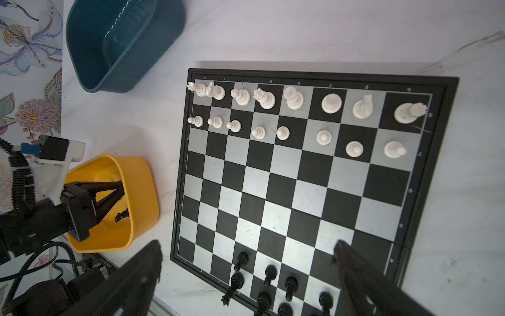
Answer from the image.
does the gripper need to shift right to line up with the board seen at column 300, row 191 Yes
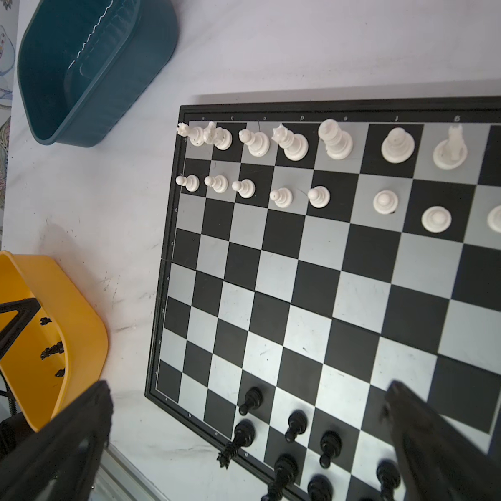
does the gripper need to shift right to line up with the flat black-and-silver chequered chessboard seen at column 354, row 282 Yes
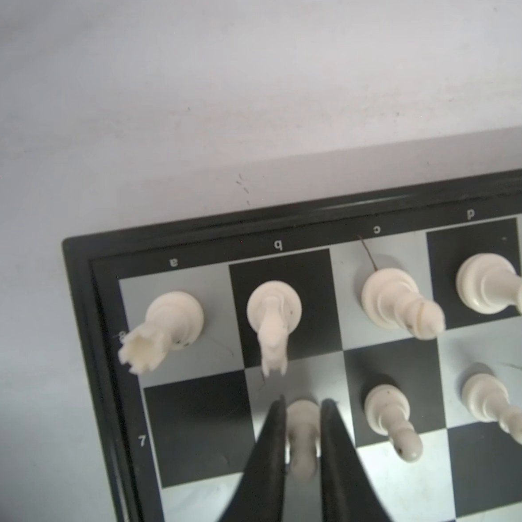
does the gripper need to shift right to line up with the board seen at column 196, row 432 No
